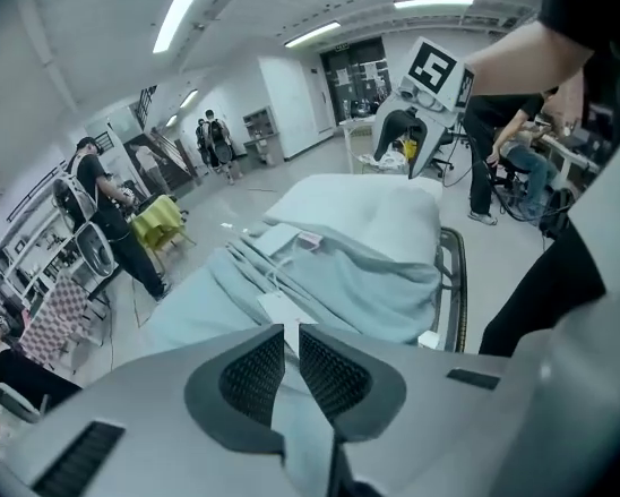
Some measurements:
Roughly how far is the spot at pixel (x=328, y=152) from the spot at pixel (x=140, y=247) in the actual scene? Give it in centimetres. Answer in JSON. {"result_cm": 382.3}
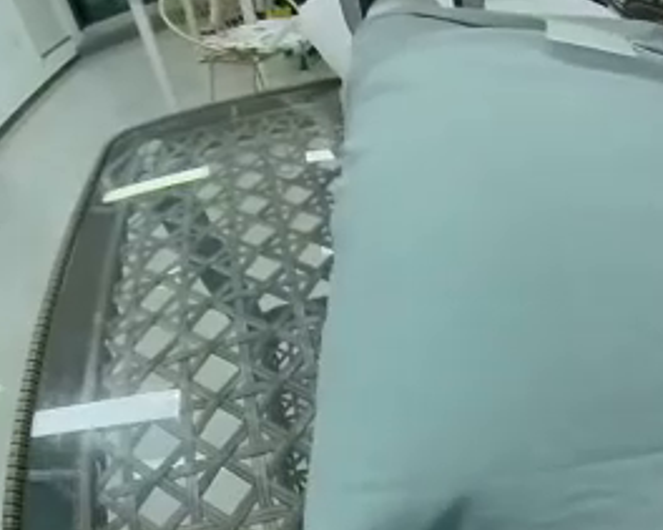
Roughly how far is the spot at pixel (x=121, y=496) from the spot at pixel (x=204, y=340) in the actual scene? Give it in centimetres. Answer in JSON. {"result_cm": 11.9}
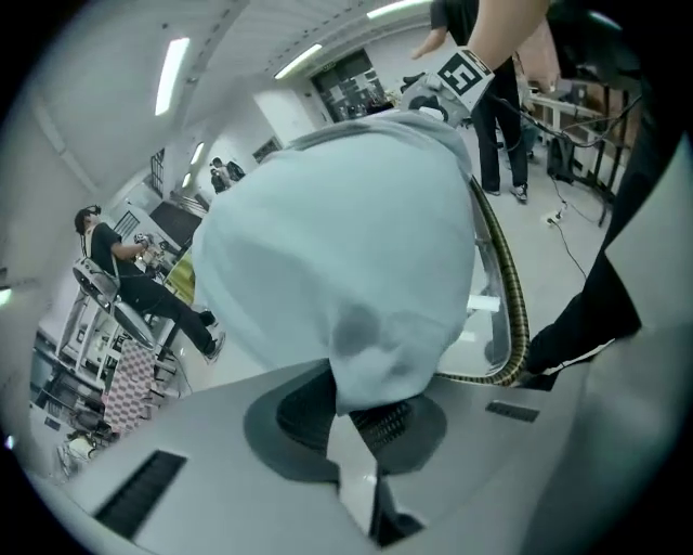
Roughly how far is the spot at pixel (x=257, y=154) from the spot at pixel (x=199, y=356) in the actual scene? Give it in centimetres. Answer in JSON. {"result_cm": 442.3}
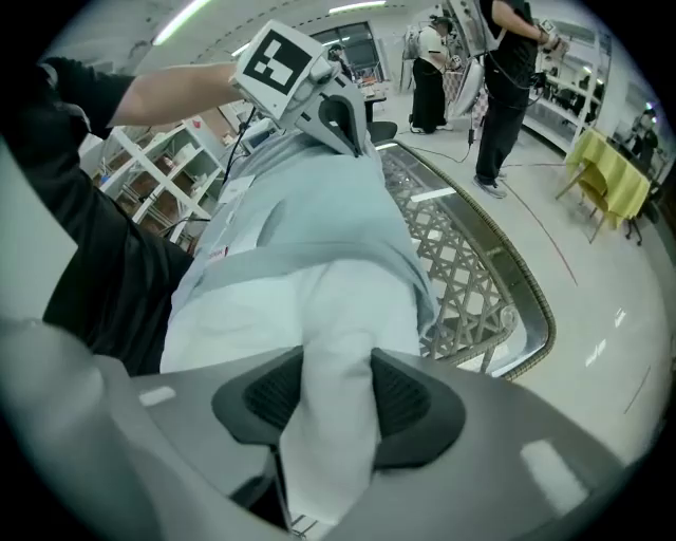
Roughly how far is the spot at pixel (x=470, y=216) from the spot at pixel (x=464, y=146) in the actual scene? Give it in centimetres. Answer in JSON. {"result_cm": 205.3}
